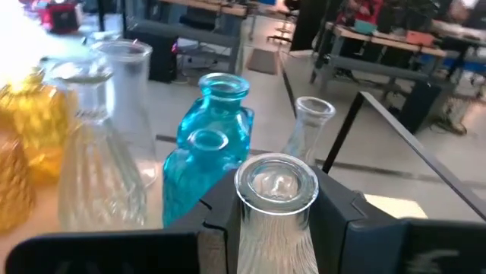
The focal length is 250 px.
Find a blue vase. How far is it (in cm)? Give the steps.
Location: (216, 113)
Endpoints: (191, 107), (252, 121)
Apparent size = √((252 - 191)² + (121 - 107)²) = 63 px
Real size ≈ 6.0 cm
Distance = focal length · real size / apparent size = 250 · 6.0 / 63 = 23.8 cm
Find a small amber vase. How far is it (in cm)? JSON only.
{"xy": [33, 100], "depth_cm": 21.3}
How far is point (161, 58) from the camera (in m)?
2.692
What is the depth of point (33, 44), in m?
2.931
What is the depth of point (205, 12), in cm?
294.8
